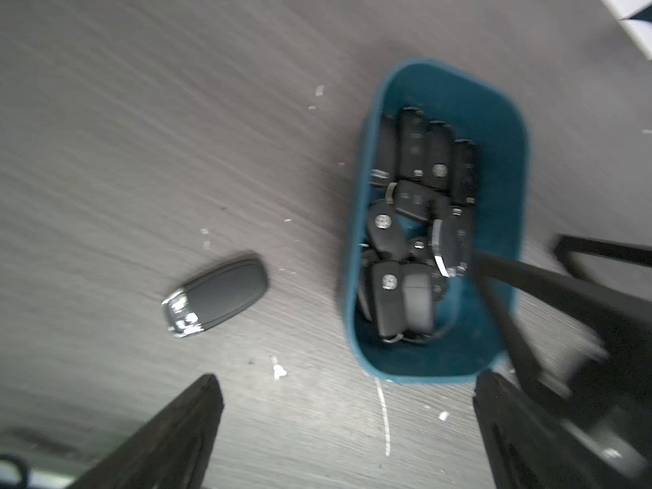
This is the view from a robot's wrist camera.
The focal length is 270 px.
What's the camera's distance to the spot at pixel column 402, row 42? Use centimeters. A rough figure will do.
Estimated at 28cm.
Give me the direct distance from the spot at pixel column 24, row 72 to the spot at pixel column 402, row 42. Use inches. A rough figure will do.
roughly 12in
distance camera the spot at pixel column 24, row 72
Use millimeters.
It's 206mm away.
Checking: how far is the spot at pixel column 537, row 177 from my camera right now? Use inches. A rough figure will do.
The camera is 13in from the spot at pixel column 537, row 177.
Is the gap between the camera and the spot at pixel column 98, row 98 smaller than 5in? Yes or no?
no
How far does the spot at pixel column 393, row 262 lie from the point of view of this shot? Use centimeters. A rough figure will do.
Close to 24cm.
